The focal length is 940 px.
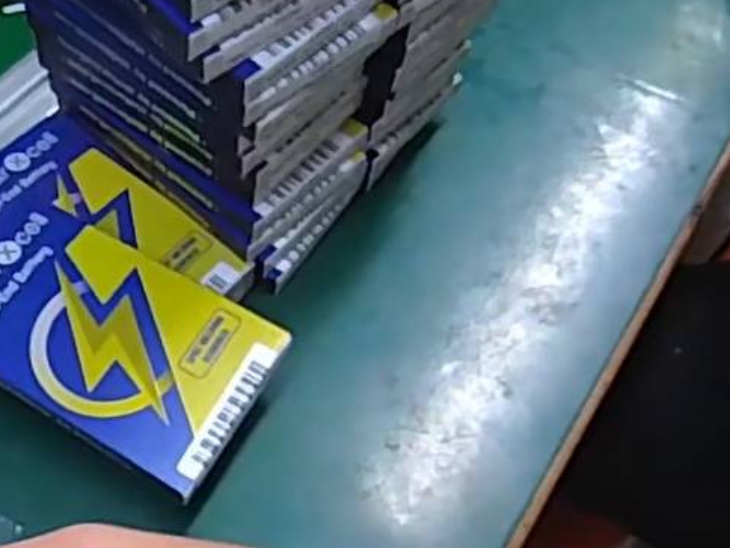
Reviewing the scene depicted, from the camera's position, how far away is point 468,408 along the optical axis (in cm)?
40.5

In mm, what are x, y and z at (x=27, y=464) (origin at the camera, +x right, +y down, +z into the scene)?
(-137, 78, 369)

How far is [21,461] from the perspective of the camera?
0.370 metres

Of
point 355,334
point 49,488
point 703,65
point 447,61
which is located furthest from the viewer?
point 703,65

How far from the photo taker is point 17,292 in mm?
367

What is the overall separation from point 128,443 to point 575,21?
1.162 feet

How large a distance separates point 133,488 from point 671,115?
323mm

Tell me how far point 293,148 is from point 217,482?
14.0cm

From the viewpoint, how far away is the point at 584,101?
0.510 meters

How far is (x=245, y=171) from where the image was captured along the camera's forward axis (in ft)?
1.218

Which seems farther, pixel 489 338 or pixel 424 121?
pixel 424 121

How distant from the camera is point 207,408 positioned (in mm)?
353

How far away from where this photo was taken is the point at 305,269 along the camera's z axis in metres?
0.436

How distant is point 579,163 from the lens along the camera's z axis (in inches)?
18.94

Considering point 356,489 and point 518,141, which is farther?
point 518,141

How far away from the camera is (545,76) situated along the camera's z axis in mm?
521

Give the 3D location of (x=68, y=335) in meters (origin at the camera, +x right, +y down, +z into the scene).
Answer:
(-0.118, 0.025, 0.360)

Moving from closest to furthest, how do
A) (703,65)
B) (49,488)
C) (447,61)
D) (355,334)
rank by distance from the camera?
(49,488) → (355,334) → (447,61) → (703,65)

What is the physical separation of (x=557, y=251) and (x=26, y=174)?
0.815ft

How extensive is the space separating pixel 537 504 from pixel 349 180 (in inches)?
6.38

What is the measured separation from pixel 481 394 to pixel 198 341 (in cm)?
12.2

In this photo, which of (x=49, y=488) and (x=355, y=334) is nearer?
(x=49, y=488)

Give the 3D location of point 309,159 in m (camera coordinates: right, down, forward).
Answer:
(-0.025, -0.050, 0.412)
